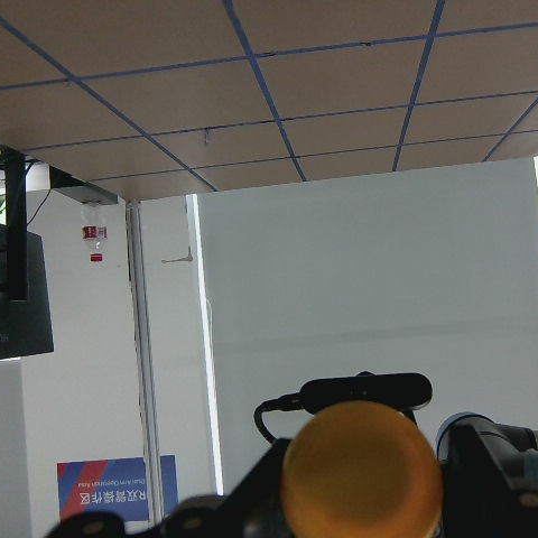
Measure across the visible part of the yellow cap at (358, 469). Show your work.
Actual size: about 3.8 cm
Endpoints: (283, 469), (439, 469)
Apparent size = 439 - 283 = 156 px
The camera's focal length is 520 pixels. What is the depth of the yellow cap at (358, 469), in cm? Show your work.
Distance from the camera = focal length * actual size / apparent size = 520 * 3.8 / 156 = 12.7 cm
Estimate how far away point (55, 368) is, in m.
2.60
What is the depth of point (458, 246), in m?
2.56
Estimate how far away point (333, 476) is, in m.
0.12
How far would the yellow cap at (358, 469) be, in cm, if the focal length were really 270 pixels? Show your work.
Distance from the camera = focal length * actual size / apparent size = 270 * 3.8 / 156 = 6.6 cm
